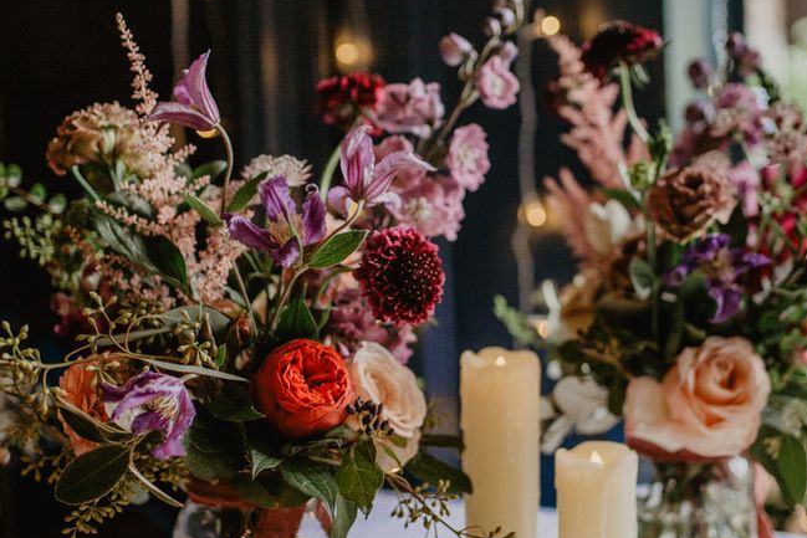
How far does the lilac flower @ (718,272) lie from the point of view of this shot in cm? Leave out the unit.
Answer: 99.6
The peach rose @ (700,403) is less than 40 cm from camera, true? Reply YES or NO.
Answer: NO
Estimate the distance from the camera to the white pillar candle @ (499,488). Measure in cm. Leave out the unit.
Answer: 98.9
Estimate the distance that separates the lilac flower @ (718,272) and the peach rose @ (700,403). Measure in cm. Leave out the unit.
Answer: 8.4
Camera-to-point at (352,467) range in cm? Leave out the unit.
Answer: 85.2
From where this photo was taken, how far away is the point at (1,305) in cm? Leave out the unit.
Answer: 114.5
